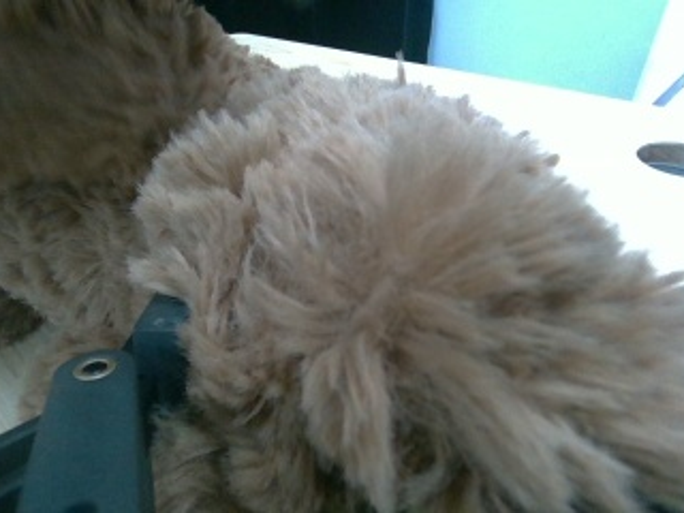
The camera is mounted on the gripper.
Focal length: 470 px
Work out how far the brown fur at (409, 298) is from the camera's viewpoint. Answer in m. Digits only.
0.065

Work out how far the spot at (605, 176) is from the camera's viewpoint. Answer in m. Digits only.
0.288

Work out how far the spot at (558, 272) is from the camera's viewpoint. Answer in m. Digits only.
0.066

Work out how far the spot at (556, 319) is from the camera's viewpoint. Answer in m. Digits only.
0.064

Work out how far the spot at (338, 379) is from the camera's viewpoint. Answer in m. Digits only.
0.063

